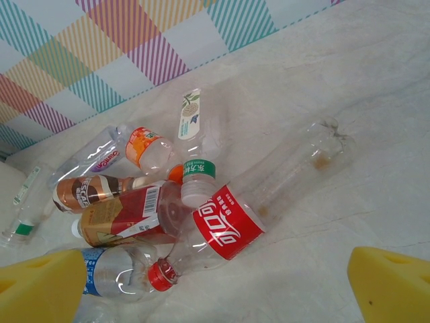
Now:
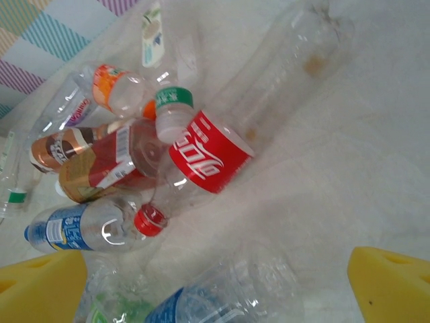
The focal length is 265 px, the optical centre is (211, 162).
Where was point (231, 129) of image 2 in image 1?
[249, 206]
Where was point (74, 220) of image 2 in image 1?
[88, 263]
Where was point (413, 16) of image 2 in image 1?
[399, 142]
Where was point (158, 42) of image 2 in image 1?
[194, 121]
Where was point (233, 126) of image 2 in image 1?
[251, 203]
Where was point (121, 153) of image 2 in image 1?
[148, 210]
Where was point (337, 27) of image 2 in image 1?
[342, 140]
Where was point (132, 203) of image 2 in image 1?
[148, 256]
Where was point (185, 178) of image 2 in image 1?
[204, 242]
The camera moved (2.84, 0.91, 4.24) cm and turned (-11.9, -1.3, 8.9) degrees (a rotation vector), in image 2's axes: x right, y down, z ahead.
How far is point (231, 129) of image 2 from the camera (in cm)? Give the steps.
In image 1: (249, 206)
Lens distortion: small
Corrected for the turn = (249, 206) rotated by (11.9, 1.3, -8.9) degrees = (257, 144)
Disparity in x = 257 − 231 = 26 px
Pixels from centre = 257 − 211 = 46 px
Depth = (focal length × move right − pixels from centre × move ahead) / disparity = (265 × 2.84 − 46 × 4.24) / 26 = (752.6 − 195.04) / 26 = 557.56 / 26 = 21.4 cm
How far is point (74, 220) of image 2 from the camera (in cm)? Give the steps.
In image 1: (88, 263)
Lens distortion: small
Corrected for the turn = (88, 263) rotated by (11.9, 1.3, -8.9) degrees = (114, 219)
Disparity in x = 114 − 74 = 40 px
Pixels from centre = 114 − 211 = -97 px
Depth = (focal length × move right − pixels from centre × move ahead) / disparity = (265 × 2.84 − (-97) × 4.24) / 40 = (752.6 − (-411.28)) / 40 = 1163.88 / 40 = 29.1 cm
